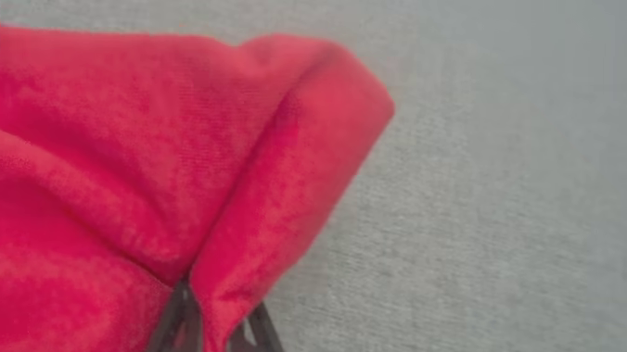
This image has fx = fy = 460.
[request] How far into the scene is pixel [306, 345], counting from the camera?
[reply] approx. 120 mm
[request] What's the distance to pixel [396, 350] from the camera position?
[reply] approx. 129 mm
[request] From where this photo was taken, how far away is pixel [402, 283]?
[reply] approx. 140 mm
[request] Depth to pixel [392, 325], please.
[reply] approx. 132 mm
[request] Camera distance of pixel [501, 292]?
[reply] approx. 148 mm
[request] At what distance from the camera does pixel [415, 349] appear?
[reply] approx. 131 mm
